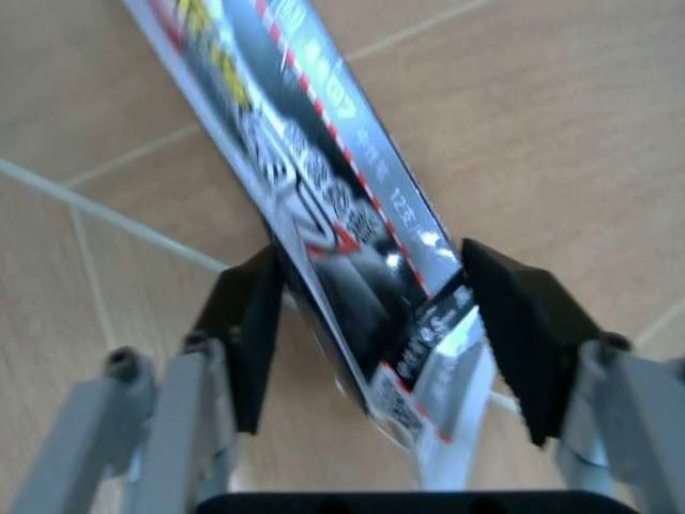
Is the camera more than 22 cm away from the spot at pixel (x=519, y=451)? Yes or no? no
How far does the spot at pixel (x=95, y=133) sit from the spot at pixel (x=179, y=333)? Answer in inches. approx 3.0 in
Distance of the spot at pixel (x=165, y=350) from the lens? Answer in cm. Close to 14.0 cm.
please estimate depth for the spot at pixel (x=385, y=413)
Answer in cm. Approximately 12.5 cm.
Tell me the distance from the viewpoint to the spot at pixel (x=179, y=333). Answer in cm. That's 14.2 cm.
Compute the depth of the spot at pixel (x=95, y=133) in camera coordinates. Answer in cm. Approximately 15.0 cm.
